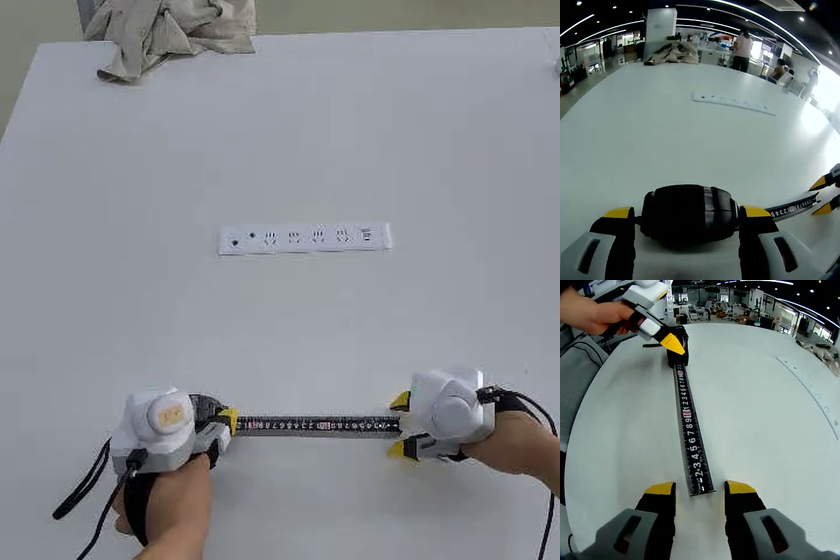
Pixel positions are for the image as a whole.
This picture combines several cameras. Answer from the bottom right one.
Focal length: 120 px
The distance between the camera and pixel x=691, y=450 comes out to 133 millimetres.
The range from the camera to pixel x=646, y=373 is 244 millimetres.
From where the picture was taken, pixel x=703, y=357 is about 270 millimetres away.
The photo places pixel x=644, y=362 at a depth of 273 millimetres.
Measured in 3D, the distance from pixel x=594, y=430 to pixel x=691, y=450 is 186 millimetres.
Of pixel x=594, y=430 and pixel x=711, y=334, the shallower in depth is pixel x=594, y=430.
